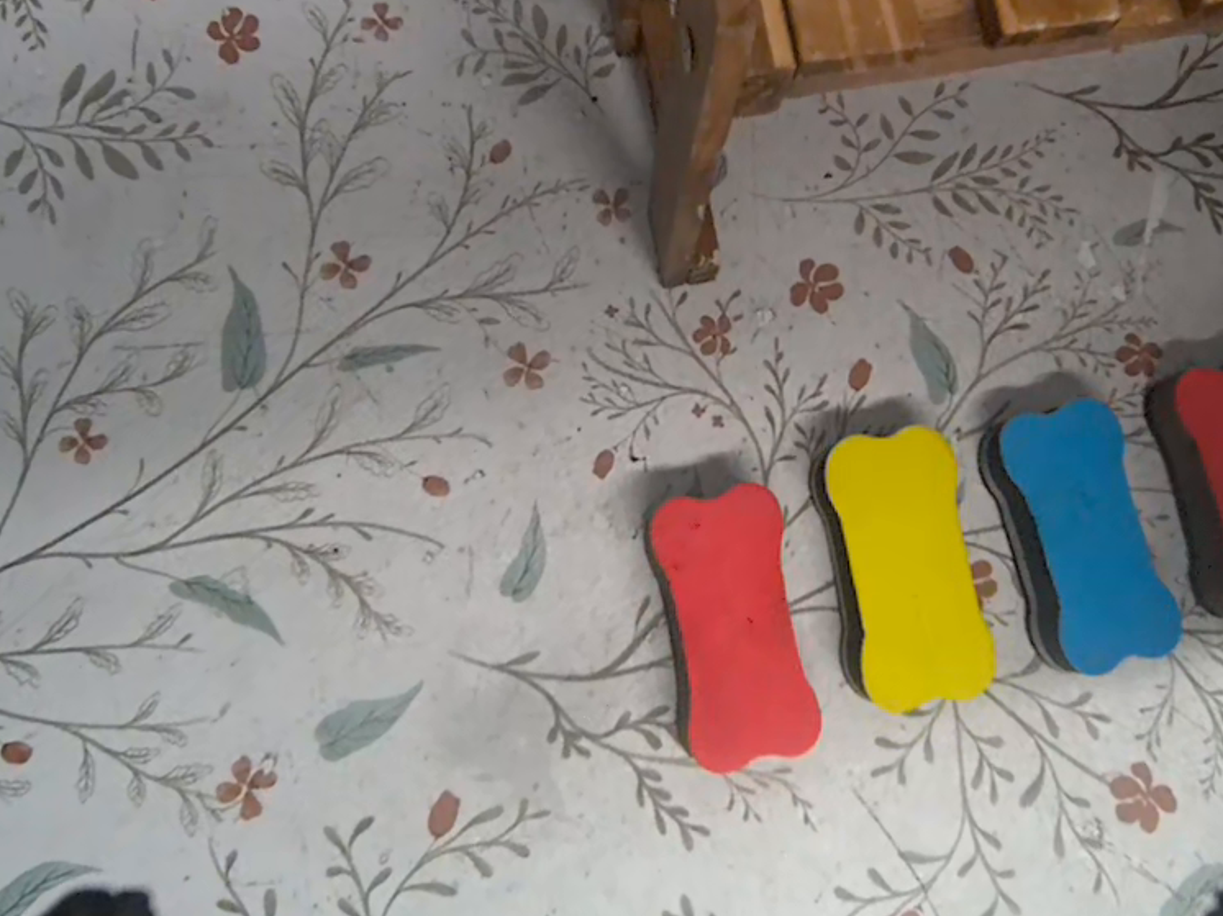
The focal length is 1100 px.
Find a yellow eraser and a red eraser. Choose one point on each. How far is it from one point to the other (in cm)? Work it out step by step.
Yellow eraser: at (930, 657), depth ≈ 30.3 cm
Red eraser: at (743, 692), depth ≈ 29.7 cm
Difference in the image plane ≈ 5.2 cm
Depth difference = 30.3 - 29.7 = 0.6 cm
Distance = √(difference in the image plane² + depth difference²) = √(5.2² + 0.6²) = 5.2 cm
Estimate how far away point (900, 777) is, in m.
0.314
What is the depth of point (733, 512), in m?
0.307
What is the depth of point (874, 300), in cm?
34.3
